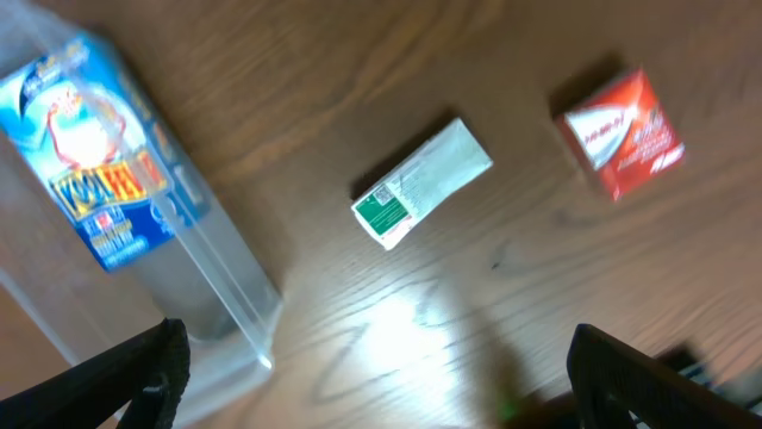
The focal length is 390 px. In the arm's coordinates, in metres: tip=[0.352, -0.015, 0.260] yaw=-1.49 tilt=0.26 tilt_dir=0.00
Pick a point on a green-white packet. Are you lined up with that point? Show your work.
Green-white packet: at (448, 161)
Where the gripper would land: (373, 205)
Gap right in the image: about 0.063 m
Gap up in the image: about 0.038 m
Image right, in the arm's axes = (cos(yaw), sin(yaw)) = (cos(-1.49), sin(-1.49)) = (0.081, -0.997)
Image up, in the arm's axes = (-sin(yaw), cos(yaw)) = (0.997, 0.081)
Move = gap right * image right + gap up * image up = 0.063 * (0.081, -0.997) + 0.038 * (0.997, 0.081) = (0.043, -0.060) m
Goal = tip + move = (0.352, -0.015) + (0.043, -0.060) = (0.395, -0.075) m
Length of the move = sqrt(0.043^2 + (-0.060)^2) = 0.074 m
Lined up (within 0.02 m)? 0.074 >= 0.02, so no
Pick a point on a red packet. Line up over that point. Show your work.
Red packet: at (623, 138)
Where the gripper would land: (373, 205)
Gap right in the image: about 0.208 m
Gap up in the image: about 0.057 m
Image right, in the arm's axes = (cos(yaw), sin(yaw)) = (cos(-1.49), sin(-1.49)) = (0.081, -0.997)
Image up, in the arm's axes = (-sin(yaw), cos(yaw)) = (0.997, 0.081)
Move = gap right * image right + gap up * image up = 0.208 * (0.081, -0.997) + 0.057 * (0.997, 0.081) = (0.074, -0.203) m
Goal = tip + move = (0.352, -0.015) + (0.074, -0.203) = (0.426, -0.218) m
Length of the move = sqrt(0.074^2 + (-0.203)^2) = 0.216 m
Lined up before the move (within 0.02 m)? 0.216 >= 0.02, so no
